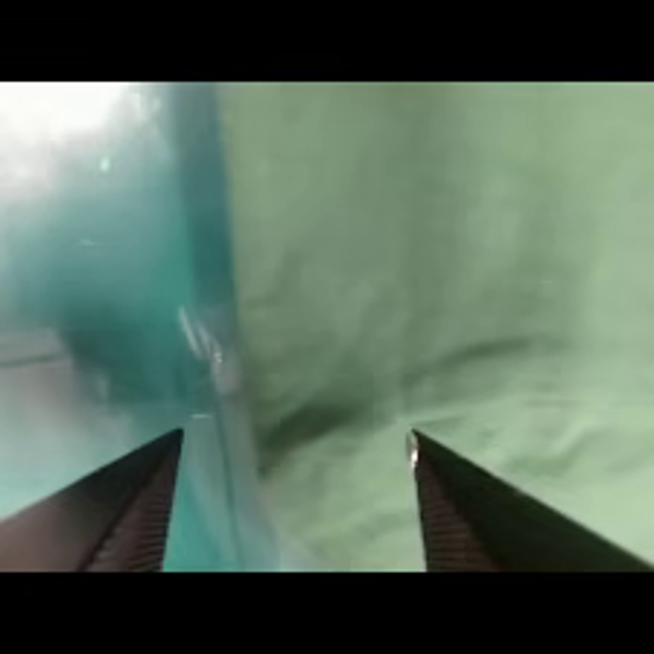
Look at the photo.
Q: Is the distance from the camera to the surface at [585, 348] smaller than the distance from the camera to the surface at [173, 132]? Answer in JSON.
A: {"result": false}
